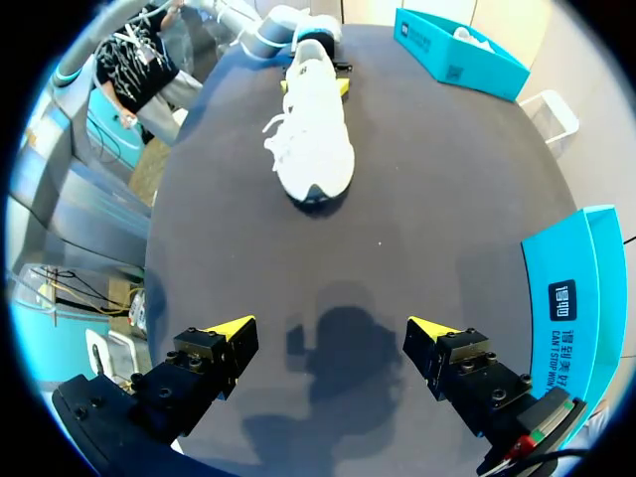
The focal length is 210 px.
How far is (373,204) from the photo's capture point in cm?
26.5

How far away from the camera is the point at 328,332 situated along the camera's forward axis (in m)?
0.227

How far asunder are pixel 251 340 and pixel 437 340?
0.092 m

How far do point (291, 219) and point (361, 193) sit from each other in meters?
0.098

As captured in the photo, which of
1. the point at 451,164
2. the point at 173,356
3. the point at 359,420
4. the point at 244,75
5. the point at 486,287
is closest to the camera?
the point at 173,356

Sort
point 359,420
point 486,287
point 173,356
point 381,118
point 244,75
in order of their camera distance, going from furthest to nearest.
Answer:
1. point 244,75
2. point 381,118
3. point 486,287
4. point 359,420
5. point 173,356

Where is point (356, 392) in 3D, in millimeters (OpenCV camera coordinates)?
(29, 177, 204)

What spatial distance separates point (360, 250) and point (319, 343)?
120mm

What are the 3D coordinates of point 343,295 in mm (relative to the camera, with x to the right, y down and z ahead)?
(13, 59, 238)

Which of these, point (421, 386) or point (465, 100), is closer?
point (421, 386)

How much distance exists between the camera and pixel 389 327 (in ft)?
0.734

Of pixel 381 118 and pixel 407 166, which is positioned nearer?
pixel 407 166

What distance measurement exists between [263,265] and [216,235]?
0.304 ft

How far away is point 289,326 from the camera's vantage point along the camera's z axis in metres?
0.232

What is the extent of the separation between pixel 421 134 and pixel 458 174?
9.2 cm

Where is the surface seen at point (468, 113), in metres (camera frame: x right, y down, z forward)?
(0.290, -0.278, 0.310)

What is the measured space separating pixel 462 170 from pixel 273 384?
16.15 inches

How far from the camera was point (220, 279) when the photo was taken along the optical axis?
9.92 inches

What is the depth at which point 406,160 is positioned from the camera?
281 mm

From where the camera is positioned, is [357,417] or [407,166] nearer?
[357,417]

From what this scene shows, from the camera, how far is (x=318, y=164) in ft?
0.699

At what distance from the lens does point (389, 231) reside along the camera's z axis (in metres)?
0.254

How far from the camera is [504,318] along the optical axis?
209 mm
